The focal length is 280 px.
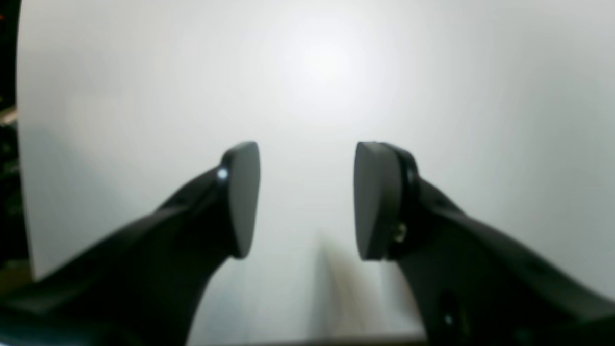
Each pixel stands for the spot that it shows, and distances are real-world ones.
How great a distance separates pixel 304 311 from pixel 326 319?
0.054 feet

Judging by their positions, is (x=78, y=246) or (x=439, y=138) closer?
(x=439, y=138)

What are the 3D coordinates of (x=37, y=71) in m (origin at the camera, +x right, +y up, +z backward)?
(-0.290, 0.110, -0.297)

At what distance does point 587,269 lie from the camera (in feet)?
0.498

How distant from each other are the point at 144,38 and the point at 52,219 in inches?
8.07

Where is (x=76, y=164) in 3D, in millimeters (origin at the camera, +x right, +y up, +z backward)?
(-227, 8, -272)

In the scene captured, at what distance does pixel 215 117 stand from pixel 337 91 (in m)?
0.099

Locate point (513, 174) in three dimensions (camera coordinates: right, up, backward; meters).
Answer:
(0.125, -0.001, -0.166)

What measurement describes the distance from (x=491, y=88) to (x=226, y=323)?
0.823 feet

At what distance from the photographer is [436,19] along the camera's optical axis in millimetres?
181

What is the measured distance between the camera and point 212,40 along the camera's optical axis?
0.226m

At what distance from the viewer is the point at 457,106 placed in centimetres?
17.7

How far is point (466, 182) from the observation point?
0.173 meters

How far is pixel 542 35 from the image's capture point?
0.540 feet

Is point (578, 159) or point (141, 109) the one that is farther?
point (141, 109)

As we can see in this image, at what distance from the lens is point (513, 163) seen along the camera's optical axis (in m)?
0.166

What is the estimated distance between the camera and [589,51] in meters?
0.158

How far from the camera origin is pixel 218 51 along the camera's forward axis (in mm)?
224

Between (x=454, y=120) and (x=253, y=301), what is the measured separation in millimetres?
192

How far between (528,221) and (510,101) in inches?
2.89

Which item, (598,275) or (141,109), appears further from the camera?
(141,109)
